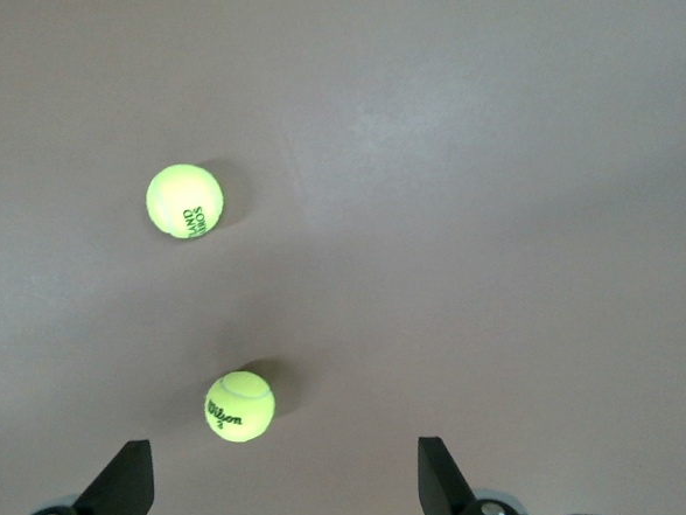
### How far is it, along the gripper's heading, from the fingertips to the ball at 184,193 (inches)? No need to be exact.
9 inches in the pointing direction.

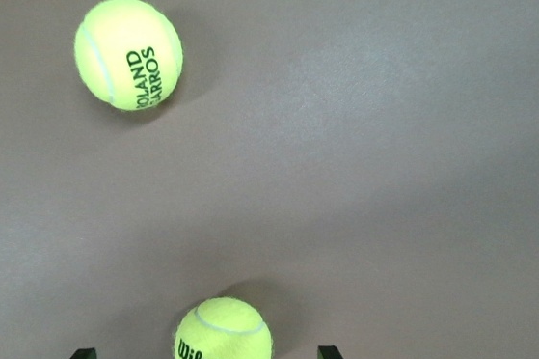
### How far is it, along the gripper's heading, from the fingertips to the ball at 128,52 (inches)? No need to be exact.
3 inches in the pointing direction.

